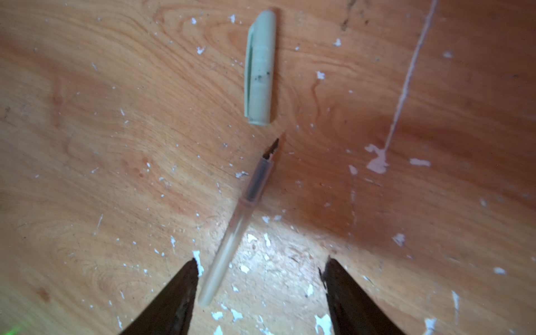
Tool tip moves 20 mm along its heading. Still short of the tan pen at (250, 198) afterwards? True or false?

true

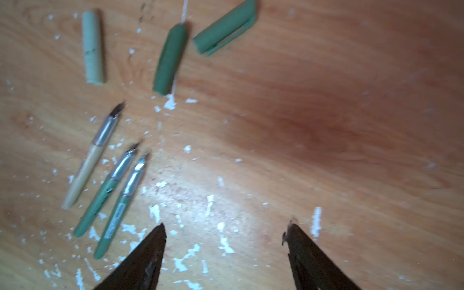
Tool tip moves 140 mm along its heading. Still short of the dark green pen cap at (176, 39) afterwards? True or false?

false

